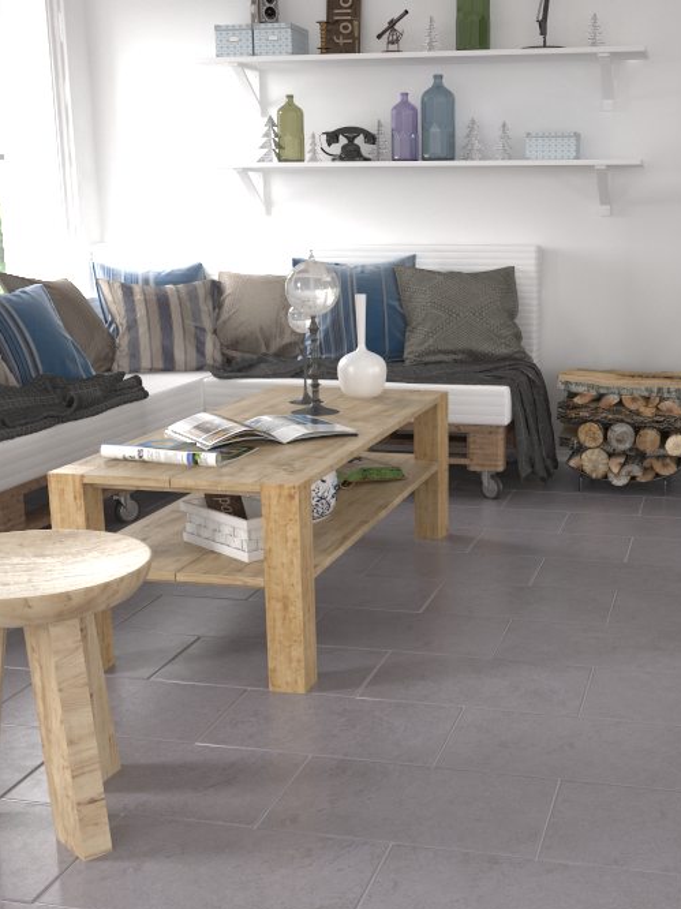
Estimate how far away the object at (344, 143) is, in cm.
501.9
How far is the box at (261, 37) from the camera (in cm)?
503.2
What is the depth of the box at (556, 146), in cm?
485.6
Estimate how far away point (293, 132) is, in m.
4.971
